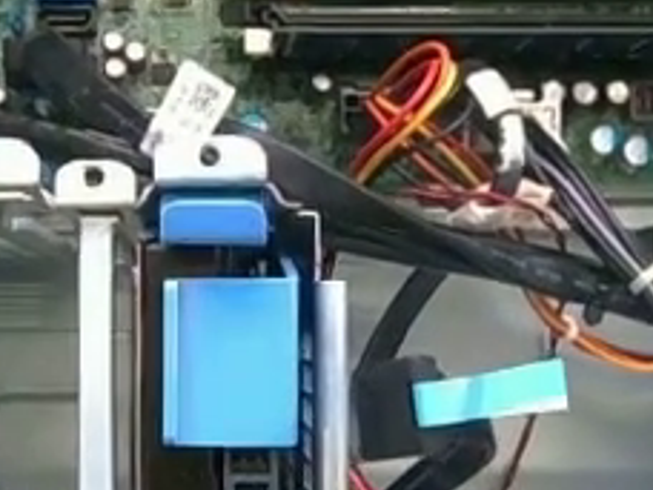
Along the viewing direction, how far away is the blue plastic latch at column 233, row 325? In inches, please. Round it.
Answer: 7
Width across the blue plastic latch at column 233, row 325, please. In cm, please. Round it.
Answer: 2
